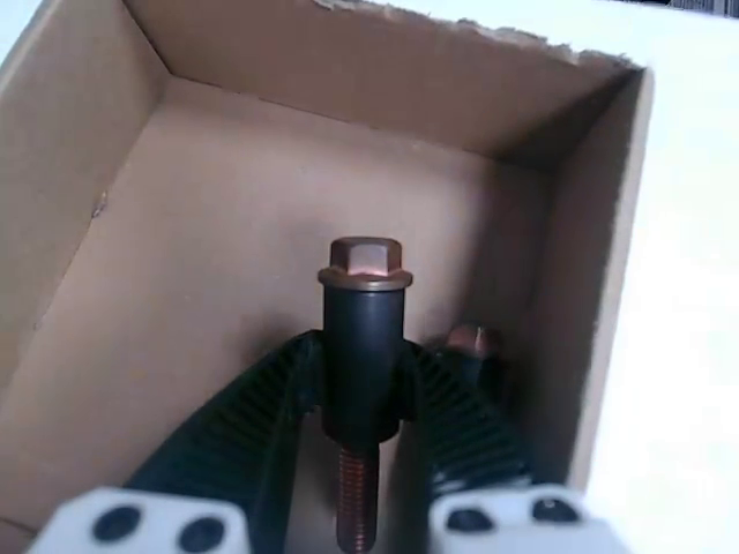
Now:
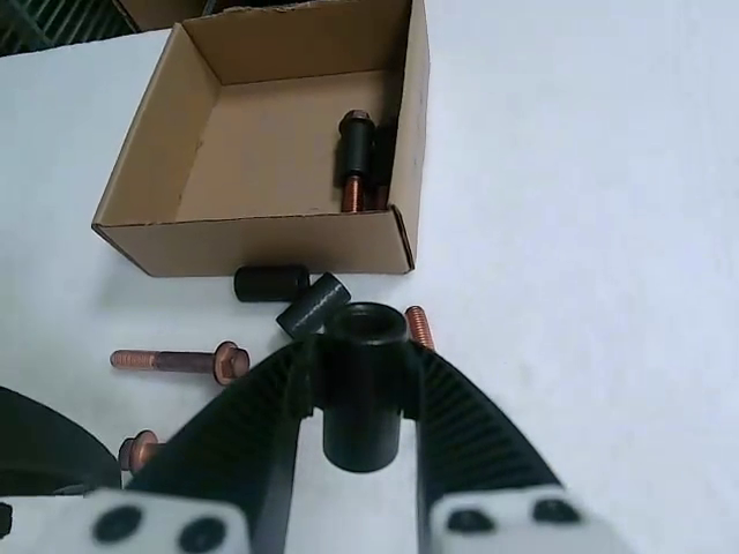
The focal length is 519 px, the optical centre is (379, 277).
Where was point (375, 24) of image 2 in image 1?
[519, 92]
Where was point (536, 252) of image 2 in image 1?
out of view
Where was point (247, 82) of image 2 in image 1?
[223, 86]
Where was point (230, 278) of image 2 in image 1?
out of view
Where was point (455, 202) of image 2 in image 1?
hidden
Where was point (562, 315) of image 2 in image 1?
out of view
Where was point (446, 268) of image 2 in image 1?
out of view
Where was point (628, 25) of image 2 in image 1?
out of view
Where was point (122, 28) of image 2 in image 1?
out of view
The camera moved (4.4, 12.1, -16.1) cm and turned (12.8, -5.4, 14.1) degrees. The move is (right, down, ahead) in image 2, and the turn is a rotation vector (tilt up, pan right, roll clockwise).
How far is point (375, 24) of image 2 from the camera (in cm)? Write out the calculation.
In image 1: (519, 92)
Lens distortion: small
With the camera's turn undone = (519, 92) rotated by (-12.8, 5.4, -14.1) degrees = (528, 178)
Parallax in y = 178 - 24 = 154 px
Pixels from centre = 178 - 277 = -99 px
Depth = (focal length · move down - pixels from centre · move ahead) / parallax = (519 · 12.1 - (-99) · (-16.1)) / 154 = (6279.9 - 1593.9) / 154 = 4686 / 154 = 30.4 cm
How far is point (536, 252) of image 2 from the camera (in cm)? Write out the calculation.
In image 1: out of view, so can't triangulate
Estimated depth ≈ 25.1 cm
